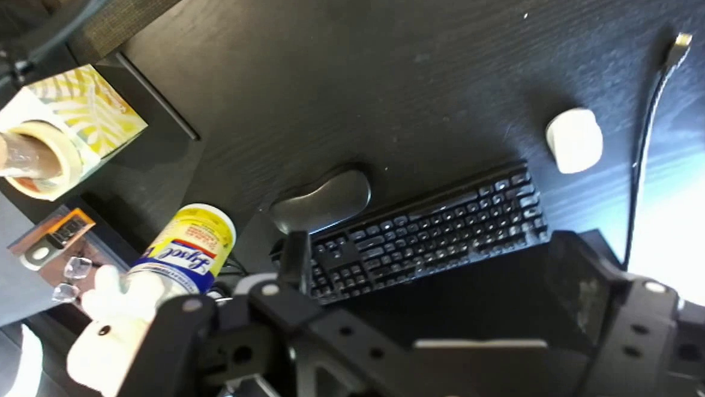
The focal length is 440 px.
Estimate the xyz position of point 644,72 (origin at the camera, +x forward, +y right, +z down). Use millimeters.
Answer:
(580, 380, -164)

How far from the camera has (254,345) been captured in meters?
0.113

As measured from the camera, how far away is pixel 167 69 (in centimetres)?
62.2

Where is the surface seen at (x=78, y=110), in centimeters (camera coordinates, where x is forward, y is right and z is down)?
(56.3, -35.1, -11.3)

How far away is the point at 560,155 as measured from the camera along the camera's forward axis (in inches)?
24.10

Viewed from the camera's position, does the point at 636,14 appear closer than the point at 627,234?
Yes

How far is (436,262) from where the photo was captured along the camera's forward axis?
707mm

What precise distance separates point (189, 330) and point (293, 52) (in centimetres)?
55.2

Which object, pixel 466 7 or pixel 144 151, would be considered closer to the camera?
pixel 466 7

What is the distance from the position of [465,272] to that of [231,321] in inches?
25.38

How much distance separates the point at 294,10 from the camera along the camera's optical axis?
1.880ft

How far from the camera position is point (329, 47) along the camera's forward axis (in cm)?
59.2

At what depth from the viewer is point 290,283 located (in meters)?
0.123

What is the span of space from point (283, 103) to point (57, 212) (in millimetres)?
405

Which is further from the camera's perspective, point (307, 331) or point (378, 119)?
point (378, 119)

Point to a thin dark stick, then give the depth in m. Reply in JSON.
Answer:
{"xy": [158, 96], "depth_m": 0.641}

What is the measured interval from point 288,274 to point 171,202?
2.189ft

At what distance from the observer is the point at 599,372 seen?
0.078 m
